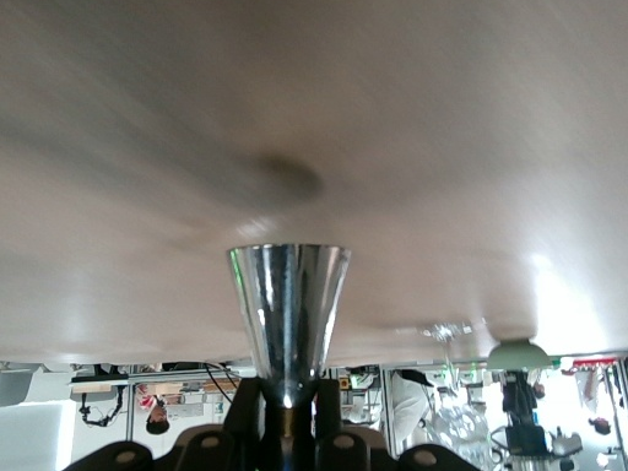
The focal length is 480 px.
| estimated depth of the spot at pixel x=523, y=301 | 425 mm |
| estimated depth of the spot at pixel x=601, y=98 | 117 mm |
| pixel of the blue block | no blue block in view |
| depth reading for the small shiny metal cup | 133 mm |
